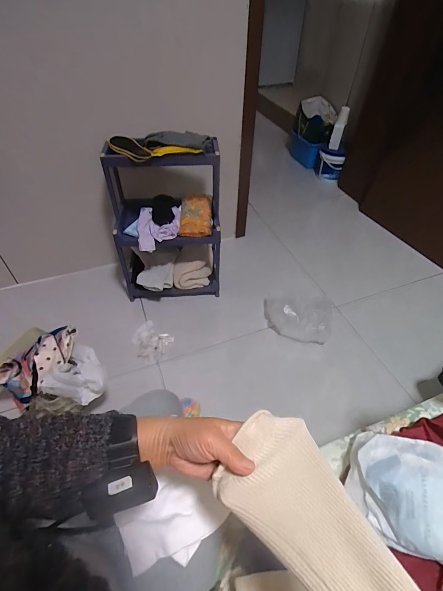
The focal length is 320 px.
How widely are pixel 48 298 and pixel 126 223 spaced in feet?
1.892

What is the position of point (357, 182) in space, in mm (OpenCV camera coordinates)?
(742, -617, 1724)

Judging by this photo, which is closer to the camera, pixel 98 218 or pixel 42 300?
pixel 98 218

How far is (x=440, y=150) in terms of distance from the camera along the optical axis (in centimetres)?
139.0

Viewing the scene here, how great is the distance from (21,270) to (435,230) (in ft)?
6.289

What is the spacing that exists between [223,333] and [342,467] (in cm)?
76.8

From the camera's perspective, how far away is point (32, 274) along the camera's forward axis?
53.96 inches

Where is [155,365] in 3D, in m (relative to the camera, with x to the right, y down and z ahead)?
(-0.237, 0.250, 1.137)

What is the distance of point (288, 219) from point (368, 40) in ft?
2.965

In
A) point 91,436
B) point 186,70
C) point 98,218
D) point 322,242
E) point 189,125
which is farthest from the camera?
point 322,242

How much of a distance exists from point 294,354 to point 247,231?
680mm

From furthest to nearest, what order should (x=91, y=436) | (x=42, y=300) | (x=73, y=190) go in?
(x=42, y=300)
(x=73, y=190)
(x=91, y=436)

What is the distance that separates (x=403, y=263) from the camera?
157.9 cm

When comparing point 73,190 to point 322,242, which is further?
point 322,242

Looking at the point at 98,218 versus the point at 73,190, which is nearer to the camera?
the point at 73,190

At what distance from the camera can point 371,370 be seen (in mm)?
1064

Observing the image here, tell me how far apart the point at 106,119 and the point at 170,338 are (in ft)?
2.487

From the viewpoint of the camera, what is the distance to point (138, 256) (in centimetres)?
132.5

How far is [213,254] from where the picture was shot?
130.7 cm

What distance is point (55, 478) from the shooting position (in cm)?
31.8

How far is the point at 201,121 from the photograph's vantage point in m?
1.028

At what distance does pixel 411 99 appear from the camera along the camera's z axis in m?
1.289
